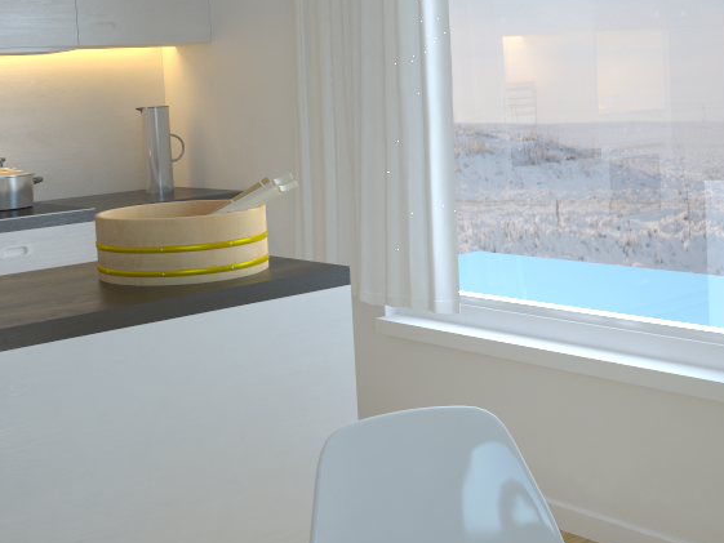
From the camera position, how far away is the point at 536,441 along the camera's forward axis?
354cm

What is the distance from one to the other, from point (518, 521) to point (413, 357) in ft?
7.62

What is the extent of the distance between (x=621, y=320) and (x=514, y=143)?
2.05 feet

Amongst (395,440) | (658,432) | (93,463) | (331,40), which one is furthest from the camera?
(331,40)

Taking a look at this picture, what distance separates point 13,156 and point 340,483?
3297mm

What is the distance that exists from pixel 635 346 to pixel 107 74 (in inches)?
98.1

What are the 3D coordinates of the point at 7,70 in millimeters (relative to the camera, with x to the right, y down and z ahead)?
(-1399, -790, 4358)

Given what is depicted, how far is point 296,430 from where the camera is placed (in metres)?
2.40

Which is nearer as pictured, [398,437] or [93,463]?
[398,437]

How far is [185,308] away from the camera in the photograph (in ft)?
7.20

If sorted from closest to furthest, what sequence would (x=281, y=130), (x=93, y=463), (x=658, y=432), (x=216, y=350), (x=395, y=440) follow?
(x=395, y=440)
(x=93, y=463)
(x=216, y=350)
(x=658, y=432)
(x=281, y=130)

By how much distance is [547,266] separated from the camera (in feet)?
11.5

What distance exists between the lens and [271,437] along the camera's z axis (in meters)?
2.36

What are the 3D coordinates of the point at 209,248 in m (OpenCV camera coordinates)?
(-0.31, -0.05, 2.33)

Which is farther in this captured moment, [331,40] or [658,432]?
[331,40]

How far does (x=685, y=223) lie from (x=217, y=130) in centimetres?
208

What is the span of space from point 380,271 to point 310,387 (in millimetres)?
1376

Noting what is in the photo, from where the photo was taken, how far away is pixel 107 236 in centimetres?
237

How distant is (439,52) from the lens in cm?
353

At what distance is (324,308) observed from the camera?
2.43 metres

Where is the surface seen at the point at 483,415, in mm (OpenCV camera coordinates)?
(160, 192, 1577)

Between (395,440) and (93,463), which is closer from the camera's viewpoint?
(395,440)

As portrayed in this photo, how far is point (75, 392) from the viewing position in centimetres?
206
